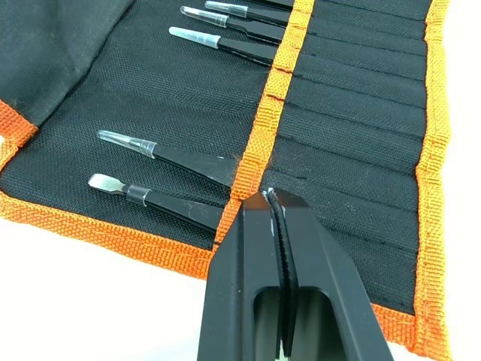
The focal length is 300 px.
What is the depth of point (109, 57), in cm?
12.3
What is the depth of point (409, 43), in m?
0.128
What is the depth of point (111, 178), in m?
0.102
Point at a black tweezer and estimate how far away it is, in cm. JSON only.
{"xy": [259, 53], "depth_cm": 12.3}
